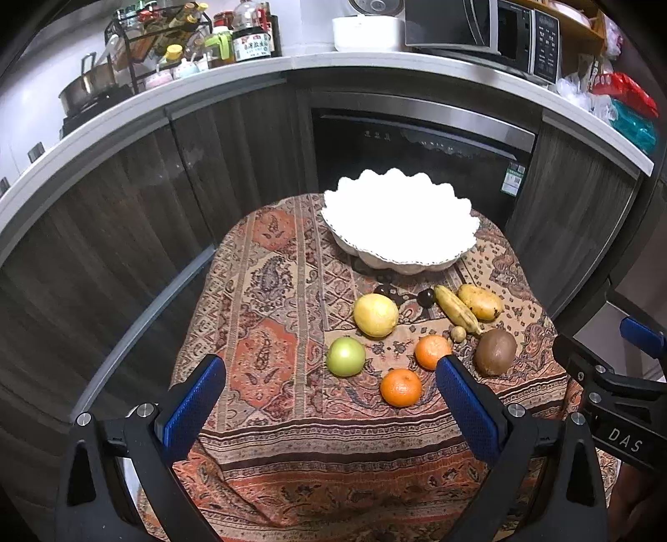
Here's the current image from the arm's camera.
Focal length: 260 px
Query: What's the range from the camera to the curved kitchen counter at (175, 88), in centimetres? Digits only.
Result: 29.3
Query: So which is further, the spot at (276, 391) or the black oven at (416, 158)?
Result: black oven at (416, 158)
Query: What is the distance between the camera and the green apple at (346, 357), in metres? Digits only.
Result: 0.286
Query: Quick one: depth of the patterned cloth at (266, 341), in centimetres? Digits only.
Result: 34.7
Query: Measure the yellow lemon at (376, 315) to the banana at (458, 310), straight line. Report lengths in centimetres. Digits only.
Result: 12.7
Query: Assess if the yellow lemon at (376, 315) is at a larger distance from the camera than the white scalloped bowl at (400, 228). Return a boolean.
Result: False
